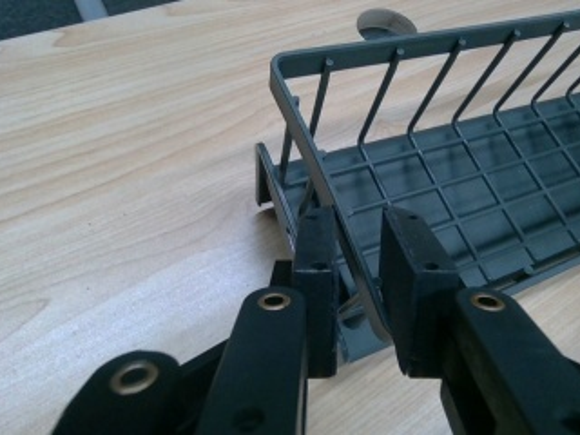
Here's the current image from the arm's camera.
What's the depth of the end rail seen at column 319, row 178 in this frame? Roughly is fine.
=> 12 centimeters
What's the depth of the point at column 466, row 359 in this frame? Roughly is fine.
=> 6 centimeters
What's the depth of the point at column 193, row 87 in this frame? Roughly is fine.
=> 26 centimeters
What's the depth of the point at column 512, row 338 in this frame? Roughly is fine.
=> 6 centimeters
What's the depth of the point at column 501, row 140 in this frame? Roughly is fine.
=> 23 centimeters
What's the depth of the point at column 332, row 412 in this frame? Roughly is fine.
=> 18 centimeters
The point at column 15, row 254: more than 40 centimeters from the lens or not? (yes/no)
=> no
